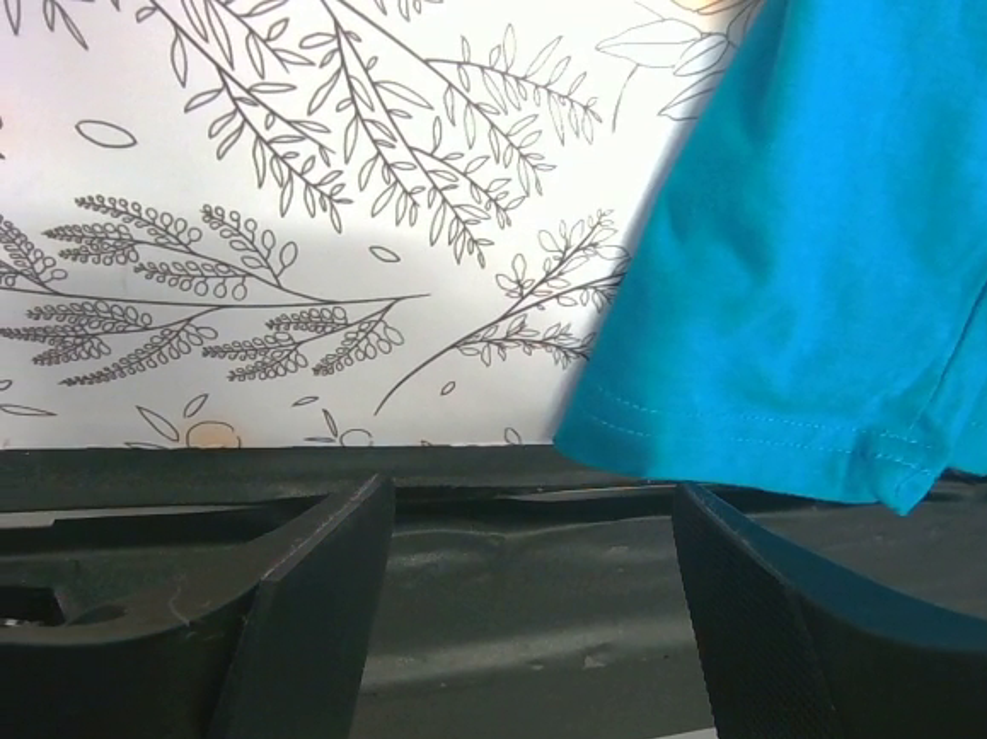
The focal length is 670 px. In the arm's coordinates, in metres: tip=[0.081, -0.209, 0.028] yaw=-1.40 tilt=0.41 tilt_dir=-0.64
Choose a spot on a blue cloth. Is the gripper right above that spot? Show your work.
Blue cloth: pixel (849, 315)
Going straight down, the gripper lands at: (506, 452)
Error right in the image ~ 0.079 m
Error up in the image ~ 0.032 m
Image right, in the arm's axes = (cos(yaw), sin(yaw)) = (cos(-1.40), sin(-1.40)) = (0.170, -0.985)
Image up, in the arm's axes = (-sin(yaw), cos(yaw)) = (0.985, 0.170)
Move = error right * image right + error up * image up = 0.079 * (0.170, -0.985) + 0.032 * (0.985, 0.170) = (0.045, -0.072) m
Goal = tip + move = (0.081, -0.209) + (0.045, -0.072) = (0.126, -0.281) m
Length of the move = sqrt(0.045**2 + (-0.072)**2) = 0.085 m
Lined up (within 0.02 m)? 0.085 >= 0.02, so no
